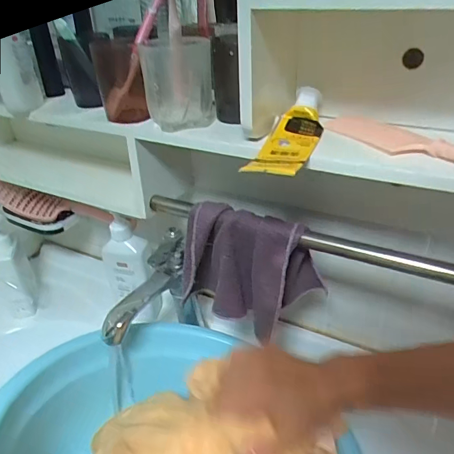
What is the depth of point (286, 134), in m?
0.367
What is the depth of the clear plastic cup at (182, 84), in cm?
44.6
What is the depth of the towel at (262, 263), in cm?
50.2
